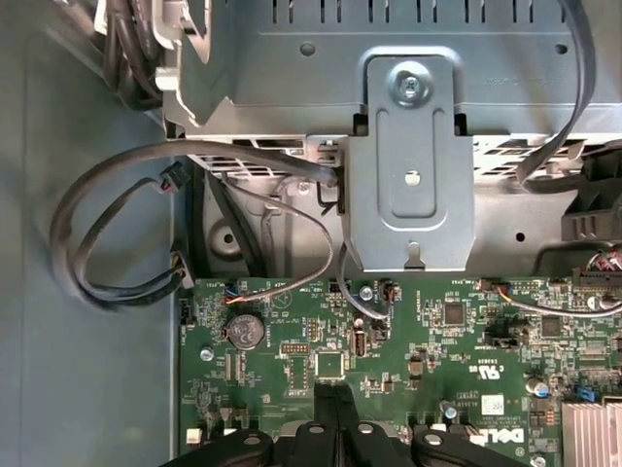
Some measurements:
Judging by depth only, is the spot at 79,336 nearer to the viewer than the spot at 148,245? True or false?
true
How far back from the lens is the spot at 114,425 (inches)? Use a full sentence.
Seen from the camera, the spot at 114,425 lies at a depth of 6.2 inches.
Is the spot at 230,224 set back farther from the camera than the spot at 132,35? True or false?
true
how far away is the spot at 345,428 from the camera in this shot
I need it in inches. Use a full sentence.
The distance from the camera to the spot at 345,428 is 4.4 inches.
Distance of the spot at 298,242 from camera < 4 inches? True or false?
false
